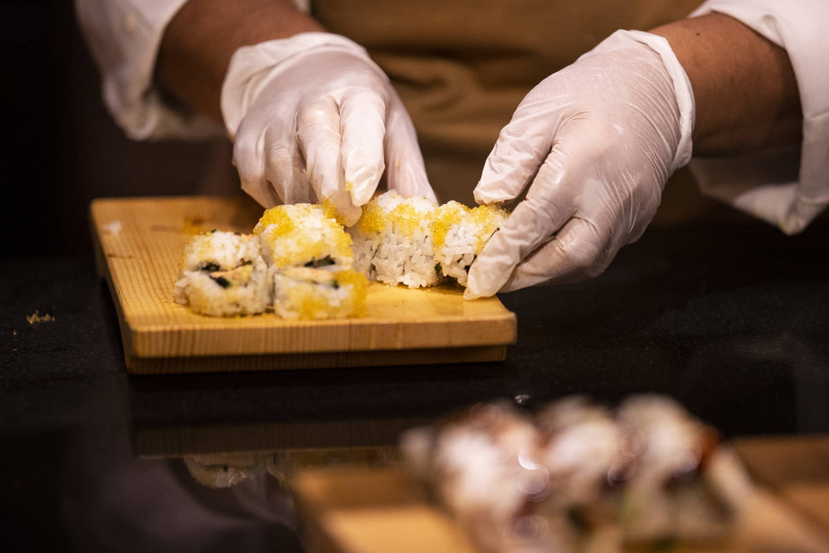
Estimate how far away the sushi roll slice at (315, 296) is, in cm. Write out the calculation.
Edge pixels: (274, 292), (366, 292)
Real size ≈ 4.1 cm
Size in the image = 366 - 274 = 92 px
Focal length ≈ 2320 px
Distance from the camera = focal length * real size / size in the image = 2320 * 4.1 / 92 = 103.4 cm
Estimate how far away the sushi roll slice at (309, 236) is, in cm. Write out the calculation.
Edge pixels: (258, 238), (349, 235)
Real size ≈ 4.2 cm
Size in the image = sqrt((349 - 258)^2 + (238 - 235)^2) = 91 px
Distance from the camera = focal length * real size / size in the image = 2320 * 4.2 / 91 = 107.1 cm
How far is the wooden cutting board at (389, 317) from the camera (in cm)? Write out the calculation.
Edge pixels: (116, 311), (513, 314)
Real size ≈ 17.7 cm
Size in the image = sqrt((513 - 116)^2 + (314 - 311)^2) = 397 px
Distance from the camera = focal length * real size / size in the image = 2320 * 17.7 / 397 = 103.4 cm
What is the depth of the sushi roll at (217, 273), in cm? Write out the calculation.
Edge pixels: (174, 285), (272, 285)
Real size ≈ 4.4 cm
Size in the image = 272 - 174 = 98 px
Distance from the camera = focal length * real size / size in the image = 2320 * 4.4 / 98 = 104.2 cm
